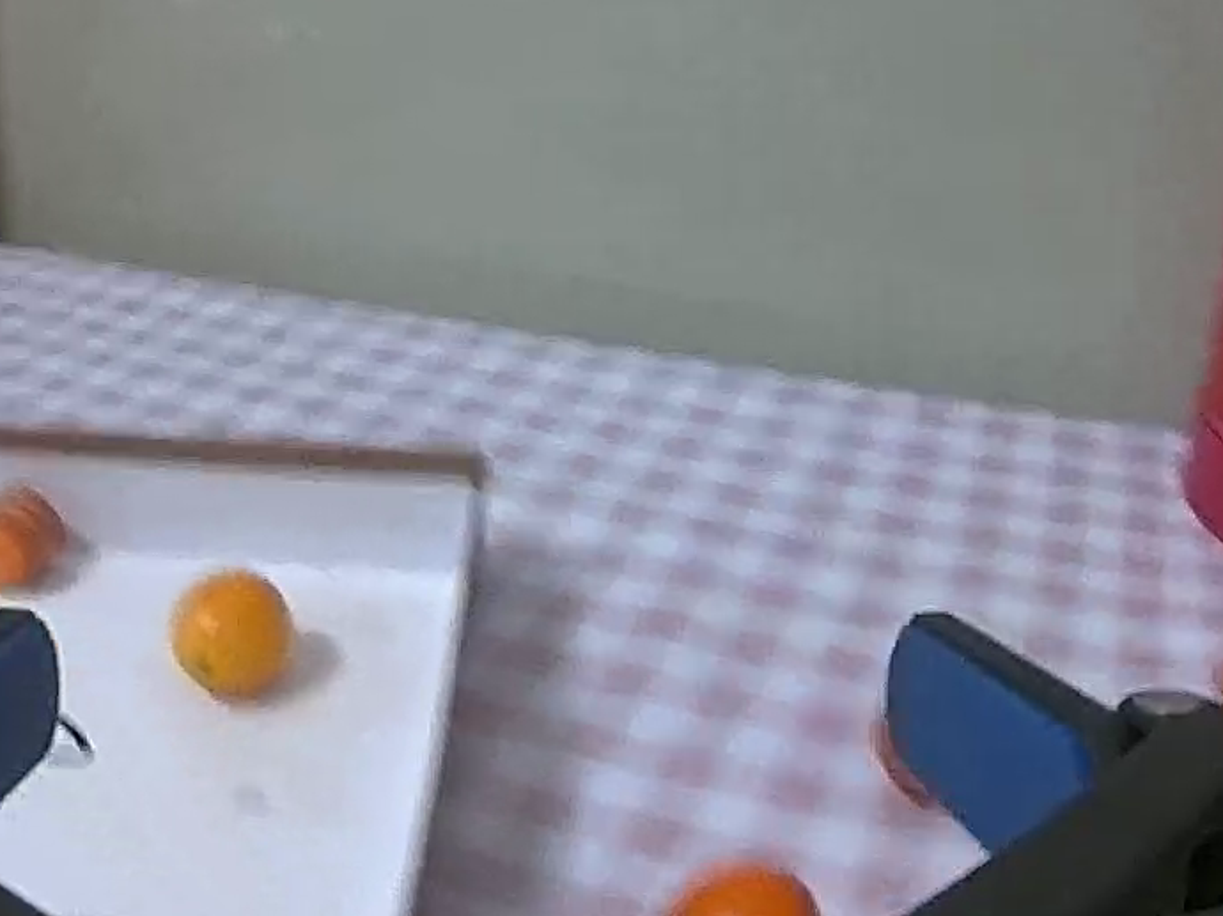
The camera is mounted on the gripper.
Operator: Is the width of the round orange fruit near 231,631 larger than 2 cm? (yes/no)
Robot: yes
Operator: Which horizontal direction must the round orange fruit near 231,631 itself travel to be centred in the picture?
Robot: right
